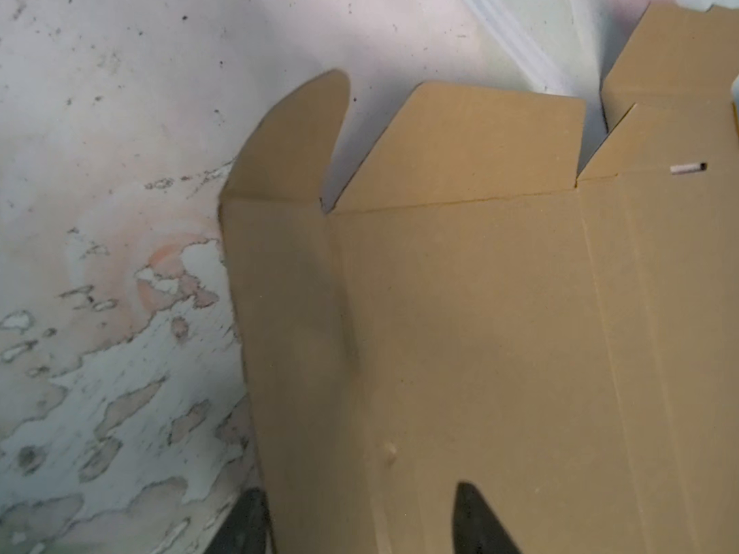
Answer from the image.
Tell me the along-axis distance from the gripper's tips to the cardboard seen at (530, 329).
The cardboard seen at (530, 329): 8.5 centimeters.
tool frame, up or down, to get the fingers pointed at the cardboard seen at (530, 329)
Move the gripper down.
